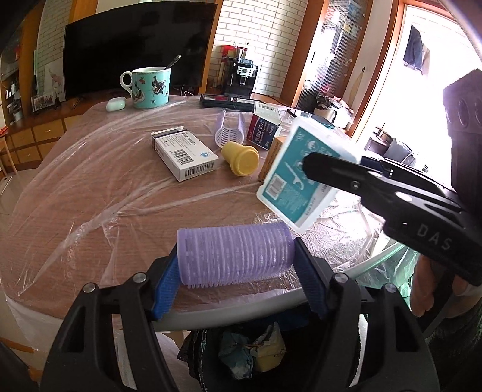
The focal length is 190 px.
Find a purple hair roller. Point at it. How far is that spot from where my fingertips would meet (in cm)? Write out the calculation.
Where the fingertips would meet: pixel (238, 245), depth ≈ 13.1 cm
Purple hair roller: pixel (235, 253), depth ≈ 9.7 cm
Ahead = object depth - fingertip depth = 9.7 - 13.1 = -3.4 cm
Right of the fingertips ≈ -0.2 cm
Down from the fingertips ≈ -0.4 cm
Total distance = √(ahead² + right² + down²) = √((-3.4)² + (-0.2)² + (-0.4)²) = 3.4 cm
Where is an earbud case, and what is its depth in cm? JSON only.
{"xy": [116, 104], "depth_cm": 28.5}
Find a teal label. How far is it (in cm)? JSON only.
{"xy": [297, 175], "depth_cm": 12.6}
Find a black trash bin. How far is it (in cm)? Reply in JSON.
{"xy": [256, 356], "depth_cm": 24.8}
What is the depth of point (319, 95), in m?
1.449
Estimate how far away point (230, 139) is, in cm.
23.1
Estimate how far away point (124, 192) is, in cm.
16.0
